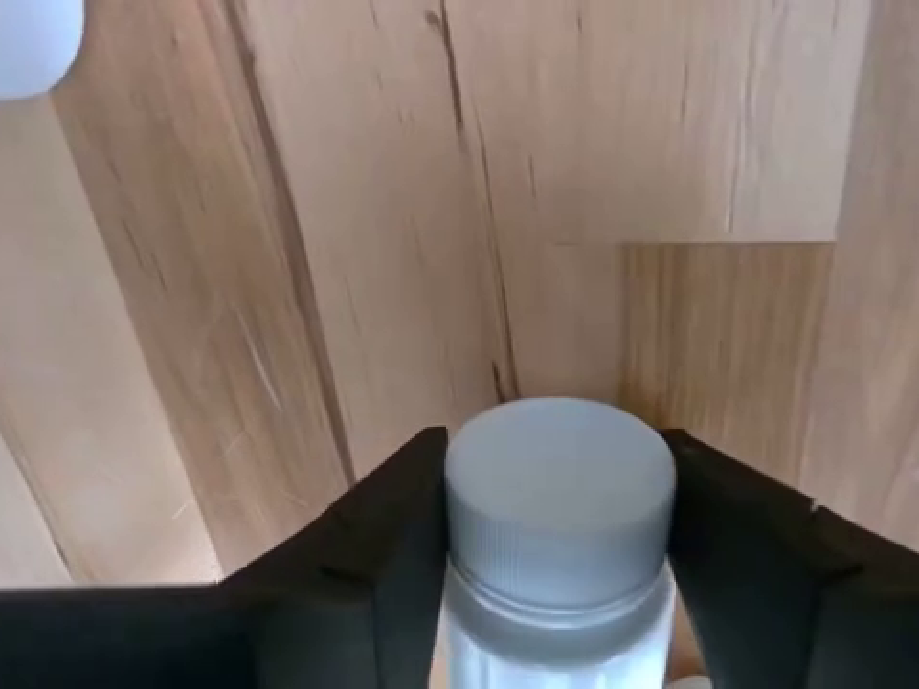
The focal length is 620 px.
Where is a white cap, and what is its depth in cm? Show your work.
Pixel: (561, 469)
Endpoints: (448, 503), (671, 503)
Apparent size = 671 − 448 = 223 px
True size ≈ 3.1 cm
Distance = focal length × true size ÷ apparent size = 620 × 3.1 ÷ 223 = 8.6 cm
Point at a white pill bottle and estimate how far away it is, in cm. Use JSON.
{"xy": [561, 517], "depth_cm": 8.2}
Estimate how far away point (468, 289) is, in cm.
11.4
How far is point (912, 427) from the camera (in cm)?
10.7
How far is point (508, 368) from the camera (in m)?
0.120
